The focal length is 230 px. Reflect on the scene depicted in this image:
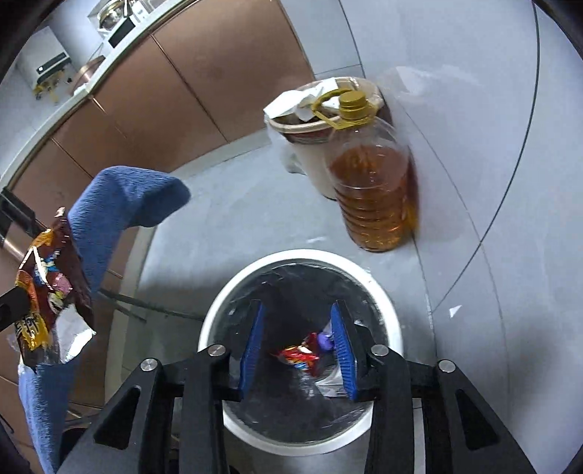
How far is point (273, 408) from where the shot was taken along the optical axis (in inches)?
9.94

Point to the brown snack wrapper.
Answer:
(48, 289)

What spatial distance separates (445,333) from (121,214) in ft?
1.749

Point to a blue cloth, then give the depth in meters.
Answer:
(118, 206), 0.261 meters

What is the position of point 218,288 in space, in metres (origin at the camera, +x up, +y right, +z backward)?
(-0.153, -0.220, -0.652)

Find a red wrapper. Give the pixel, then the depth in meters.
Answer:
[298,358], 0.338 meters

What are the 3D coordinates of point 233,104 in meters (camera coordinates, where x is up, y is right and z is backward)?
(0.523, -0.229, -0.770)

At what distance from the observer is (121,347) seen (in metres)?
0.672

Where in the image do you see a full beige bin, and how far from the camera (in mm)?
(312, 151), 480 mm

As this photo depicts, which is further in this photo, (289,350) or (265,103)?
(265,103)

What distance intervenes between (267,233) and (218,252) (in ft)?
0.607

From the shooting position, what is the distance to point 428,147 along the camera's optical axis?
0.245m

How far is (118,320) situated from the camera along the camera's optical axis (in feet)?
2.357

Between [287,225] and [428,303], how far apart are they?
44.1cm

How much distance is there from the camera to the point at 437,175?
0.787ft

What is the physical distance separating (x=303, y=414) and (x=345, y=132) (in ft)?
1.452

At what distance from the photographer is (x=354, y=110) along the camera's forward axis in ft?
0.913

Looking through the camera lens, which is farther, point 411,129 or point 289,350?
point 289,350

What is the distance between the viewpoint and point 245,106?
78.3cm

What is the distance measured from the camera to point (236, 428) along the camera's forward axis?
18.9 cm

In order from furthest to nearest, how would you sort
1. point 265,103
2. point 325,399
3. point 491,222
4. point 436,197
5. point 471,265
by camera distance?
point 265,103, point 325,399, point 436,197, point 471,265, point 491,222
